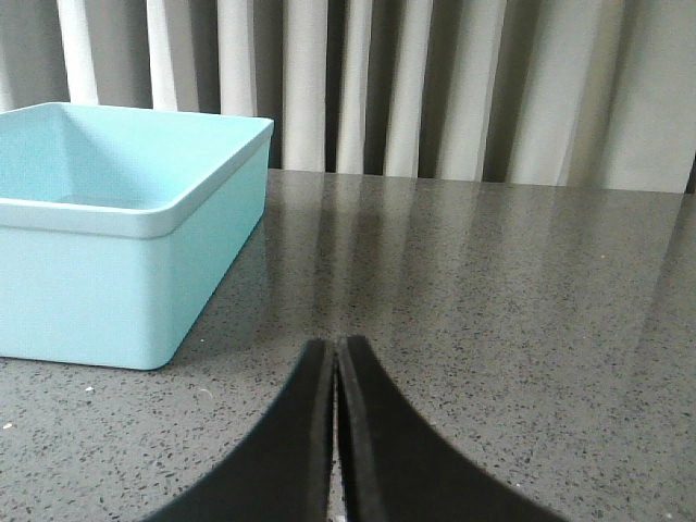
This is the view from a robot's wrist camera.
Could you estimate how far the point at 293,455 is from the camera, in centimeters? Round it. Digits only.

7

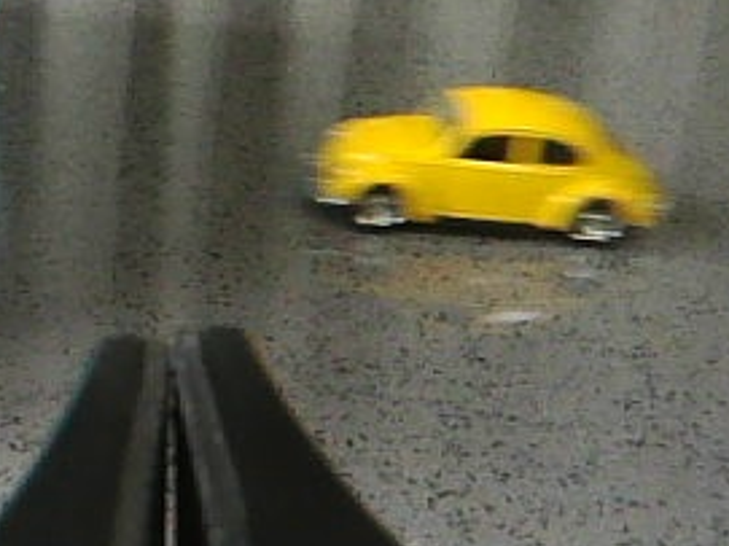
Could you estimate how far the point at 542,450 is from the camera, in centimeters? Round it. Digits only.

34

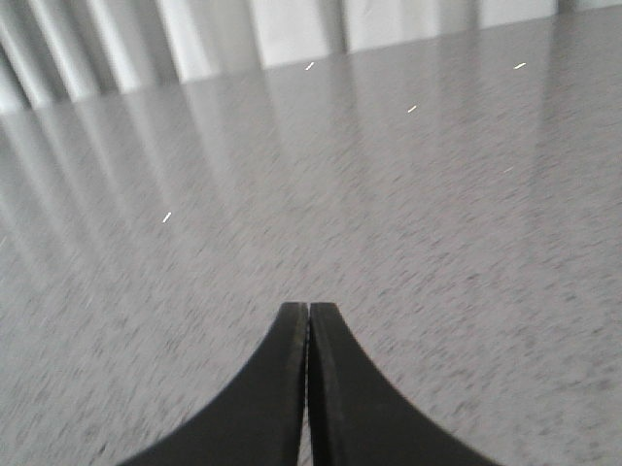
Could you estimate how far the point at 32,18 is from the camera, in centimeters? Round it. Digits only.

75

